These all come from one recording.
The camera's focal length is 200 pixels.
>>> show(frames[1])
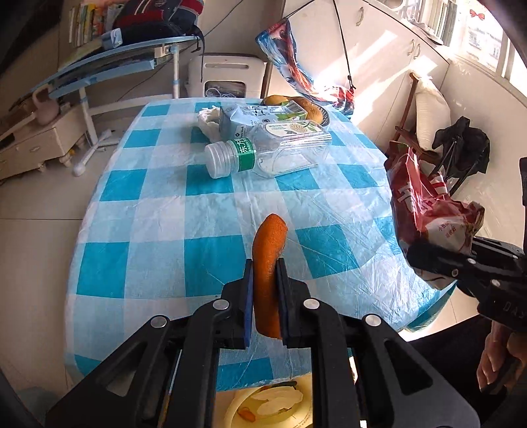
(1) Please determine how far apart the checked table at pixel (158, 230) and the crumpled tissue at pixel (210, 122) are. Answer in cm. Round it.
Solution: 18 cm
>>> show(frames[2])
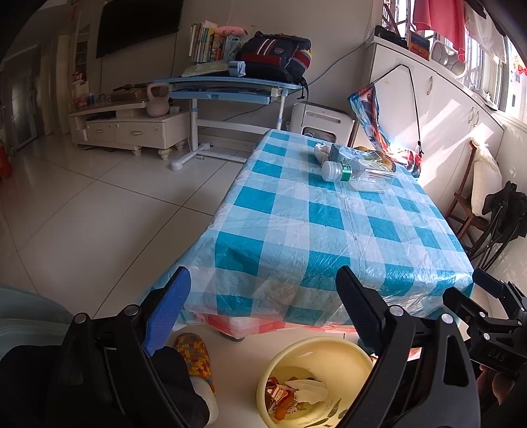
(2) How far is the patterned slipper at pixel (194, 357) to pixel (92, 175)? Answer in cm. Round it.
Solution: 141 cm
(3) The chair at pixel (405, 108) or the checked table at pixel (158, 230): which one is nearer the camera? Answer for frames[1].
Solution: The checked table
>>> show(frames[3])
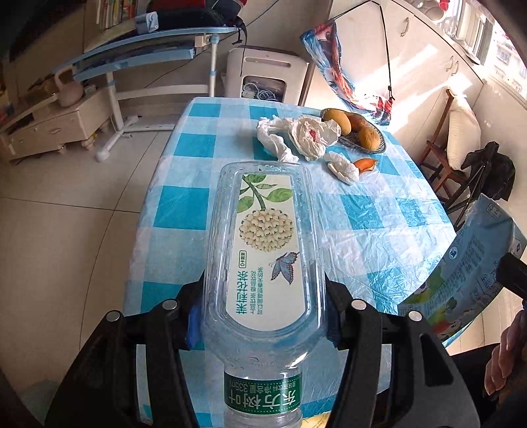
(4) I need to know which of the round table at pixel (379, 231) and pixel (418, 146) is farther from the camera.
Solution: Pixel (418, 146)
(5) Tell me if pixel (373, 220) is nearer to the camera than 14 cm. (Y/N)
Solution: N
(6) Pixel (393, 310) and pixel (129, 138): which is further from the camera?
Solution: Pixel (129, 138)
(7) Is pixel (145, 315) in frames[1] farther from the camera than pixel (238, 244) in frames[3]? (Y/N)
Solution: Y
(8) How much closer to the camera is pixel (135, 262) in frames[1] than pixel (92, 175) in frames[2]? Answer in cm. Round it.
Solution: 92 cm
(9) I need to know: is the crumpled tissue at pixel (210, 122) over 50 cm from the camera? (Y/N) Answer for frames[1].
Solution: N
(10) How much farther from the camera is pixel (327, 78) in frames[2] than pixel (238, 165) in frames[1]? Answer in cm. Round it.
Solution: 84 cm
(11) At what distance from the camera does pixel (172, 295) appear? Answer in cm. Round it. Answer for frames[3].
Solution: 15 cm
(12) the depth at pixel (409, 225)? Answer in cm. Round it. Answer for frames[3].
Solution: 24 cm
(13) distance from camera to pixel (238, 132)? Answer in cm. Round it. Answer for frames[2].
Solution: 144 cm
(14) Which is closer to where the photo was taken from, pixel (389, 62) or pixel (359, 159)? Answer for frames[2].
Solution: Pixel (359, 159)
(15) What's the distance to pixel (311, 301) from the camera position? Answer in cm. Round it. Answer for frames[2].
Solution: 26 cm
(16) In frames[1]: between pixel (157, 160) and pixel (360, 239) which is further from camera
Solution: Pixel (157, 160)
